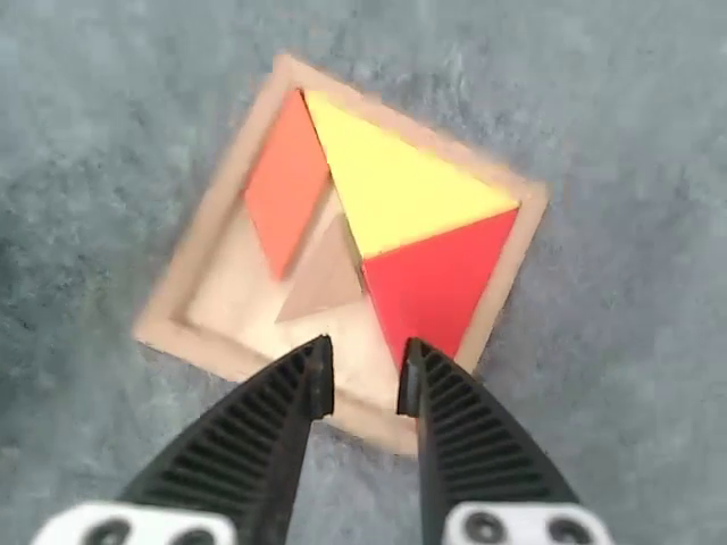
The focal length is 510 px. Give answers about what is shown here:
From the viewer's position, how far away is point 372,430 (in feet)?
0.66

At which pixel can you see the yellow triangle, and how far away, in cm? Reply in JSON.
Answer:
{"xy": [397, 182], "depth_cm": 20.1}

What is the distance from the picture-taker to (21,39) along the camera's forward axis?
0.19 m

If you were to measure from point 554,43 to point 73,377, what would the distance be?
0.23 metres

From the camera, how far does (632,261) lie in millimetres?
222

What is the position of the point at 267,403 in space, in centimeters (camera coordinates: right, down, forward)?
(-1.8, 2.7, 10.2)

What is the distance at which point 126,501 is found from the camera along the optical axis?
0.252ft

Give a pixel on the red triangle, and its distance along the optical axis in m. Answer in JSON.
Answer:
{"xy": [431, 278], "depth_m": 0.200}

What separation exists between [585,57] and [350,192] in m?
0.12

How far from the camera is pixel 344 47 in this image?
0.685 ft

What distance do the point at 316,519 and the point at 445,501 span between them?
0.449ft

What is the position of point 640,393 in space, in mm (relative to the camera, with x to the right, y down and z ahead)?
(120, 54, 219)

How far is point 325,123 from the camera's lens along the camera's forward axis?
19.9 centimetres

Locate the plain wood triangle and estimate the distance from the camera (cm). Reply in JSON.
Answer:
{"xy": [327, 278], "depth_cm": 19.7}

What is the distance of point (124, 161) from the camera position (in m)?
0.20

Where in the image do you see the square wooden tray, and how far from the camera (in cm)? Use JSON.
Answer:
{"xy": [233, 302], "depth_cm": 19.8}

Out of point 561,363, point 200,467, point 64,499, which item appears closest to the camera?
point 200,467

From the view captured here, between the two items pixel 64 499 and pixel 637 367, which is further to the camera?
pixel 637 367

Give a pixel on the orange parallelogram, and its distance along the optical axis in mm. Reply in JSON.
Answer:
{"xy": [285, 186], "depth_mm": 194}

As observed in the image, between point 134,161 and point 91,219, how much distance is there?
27mm

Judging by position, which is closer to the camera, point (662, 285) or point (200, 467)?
point (200, 467)

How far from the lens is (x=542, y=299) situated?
215 millimetres
